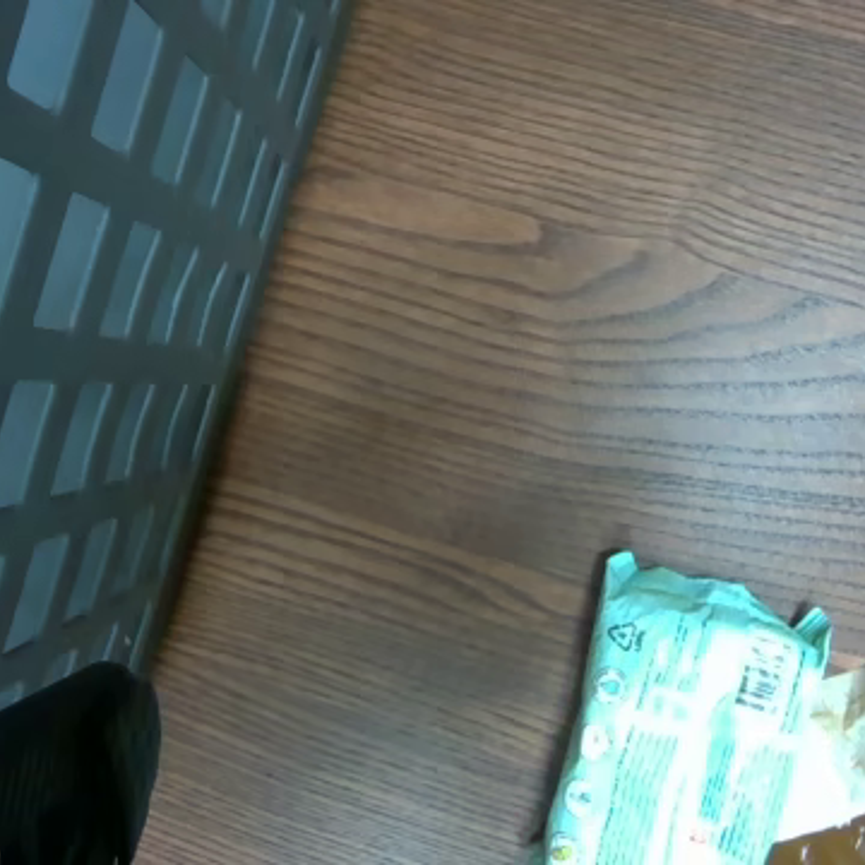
Sideways, where's the teal packet seen at x=702, y=673 compared to the fingertips?
(A) 6 cm right
(B) 6 cm left
A
Distance and direction, both horizontal and vertical, from the gripper's aim to the grey basket seen at x=25, y=157?
(A) 8 cm left, 6 cm down
(B) 8 cm left, 6 cm up
(C) 8 cm right, 6 cm up
(D) 8 cm right, 6 cm down
B
What forward advance puts the fingertips level with the teal packet seen at x=702, y=673?
(A) 6 cm
(B) 13 cm
B
